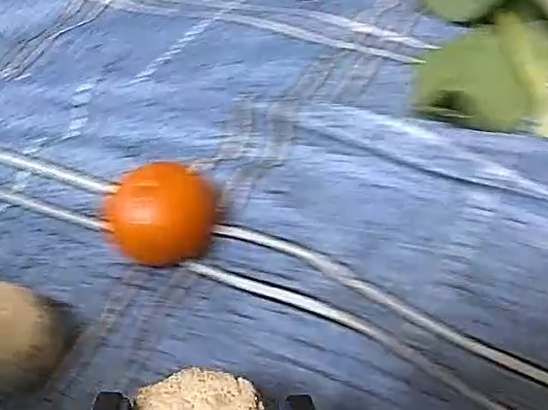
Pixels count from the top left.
**Question:** If this photo were printed as a transparency, would the orange at (163, 213) appear on the right or left when viewed face-down?
A) left B) right
**Answer:** B

**Question:** Were the orange at (163, 213) exchanged with an item placed at the very middle of the picture, in which direction, left or right, would the orange at (163, 213) be carried?
A) right B) left
**Answer:** A

